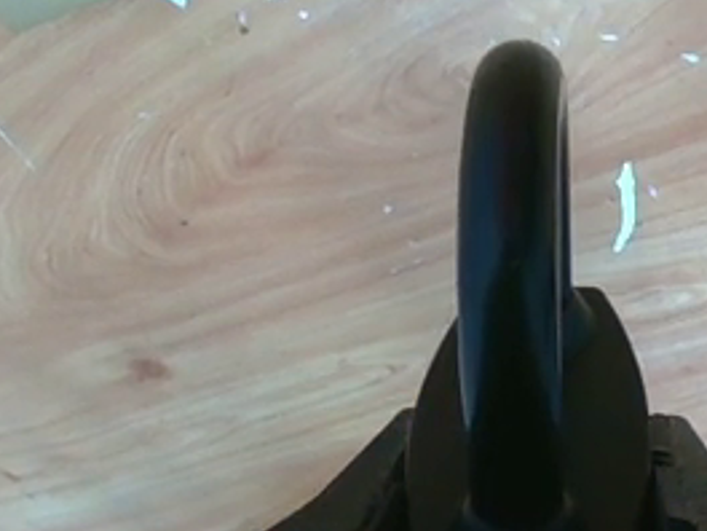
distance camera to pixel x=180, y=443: 0.49 m
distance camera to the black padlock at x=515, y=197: 0.09 m
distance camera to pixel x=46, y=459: 0.53 m
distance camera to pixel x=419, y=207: 0.35 m
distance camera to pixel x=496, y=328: 0.09 m
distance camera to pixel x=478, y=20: 0.30 m
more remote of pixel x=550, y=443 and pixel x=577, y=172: Pixel x=577, y=172
